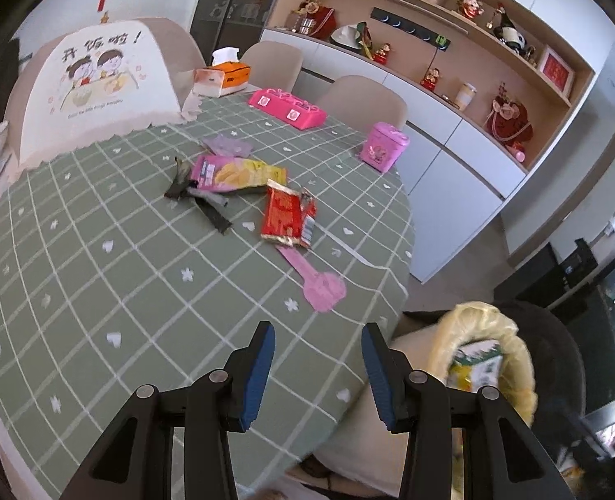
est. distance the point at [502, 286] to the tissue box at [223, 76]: 90.7 inches
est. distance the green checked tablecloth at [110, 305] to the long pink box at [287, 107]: 20.6 inches
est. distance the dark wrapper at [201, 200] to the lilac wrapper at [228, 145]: 6.5 inches
